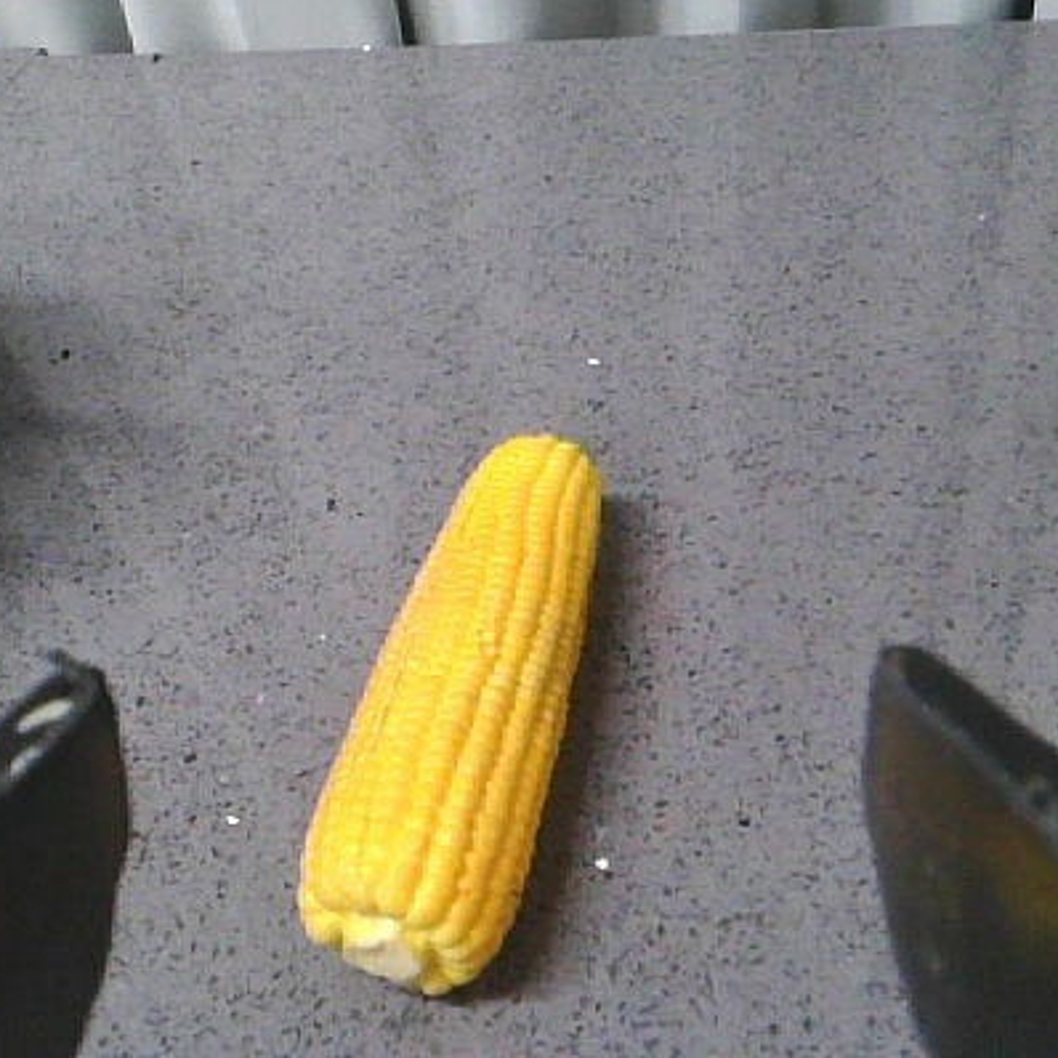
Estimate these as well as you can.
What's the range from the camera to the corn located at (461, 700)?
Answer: Approximately 305 mm.
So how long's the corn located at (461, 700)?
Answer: That's around 153 mm.
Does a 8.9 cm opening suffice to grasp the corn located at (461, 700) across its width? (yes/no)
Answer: Yes.
